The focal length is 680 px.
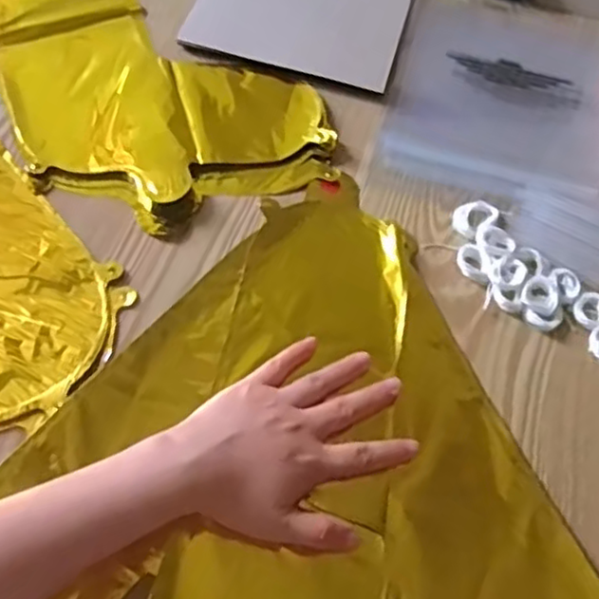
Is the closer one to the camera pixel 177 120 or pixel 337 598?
pixel 337 598

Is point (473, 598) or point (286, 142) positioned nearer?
point (473, 598)

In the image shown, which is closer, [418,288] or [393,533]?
[393,533]

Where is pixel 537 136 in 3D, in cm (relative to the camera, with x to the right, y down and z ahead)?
(21.0, -14.6, 60.4)

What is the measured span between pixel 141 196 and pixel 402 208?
0.209 meters

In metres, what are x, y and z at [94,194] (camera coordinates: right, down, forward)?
(-0.164, -0.085, 0.526)

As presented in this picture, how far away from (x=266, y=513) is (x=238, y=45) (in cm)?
41.5

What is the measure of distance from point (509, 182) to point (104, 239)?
0.338 meters

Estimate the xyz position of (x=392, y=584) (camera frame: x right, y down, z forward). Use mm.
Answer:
(54, 166, 415)

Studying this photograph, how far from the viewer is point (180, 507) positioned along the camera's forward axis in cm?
38.0

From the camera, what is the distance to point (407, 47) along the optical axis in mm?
628

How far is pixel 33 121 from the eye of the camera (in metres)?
0.548

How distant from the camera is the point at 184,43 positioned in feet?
1.996

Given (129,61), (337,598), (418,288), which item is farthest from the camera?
(129,61)

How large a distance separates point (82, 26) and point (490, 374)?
474mm

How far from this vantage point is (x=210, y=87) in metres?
0.582

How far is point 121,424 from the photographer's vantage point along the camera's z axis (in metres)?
0.440

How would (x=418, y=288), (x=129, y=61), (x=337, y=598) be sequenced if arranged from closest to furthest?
(x=337, y=598) < (x=418, y=288) < (x=129, y=61)

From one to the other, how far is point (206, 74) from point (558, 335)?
364 mm

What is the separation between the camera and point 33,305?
1.544ft

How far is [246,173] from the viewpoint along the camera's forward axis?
0.546m

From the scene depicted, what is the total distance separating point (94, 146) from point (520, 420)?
384 mm

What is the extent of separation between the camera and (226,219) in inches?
20.59
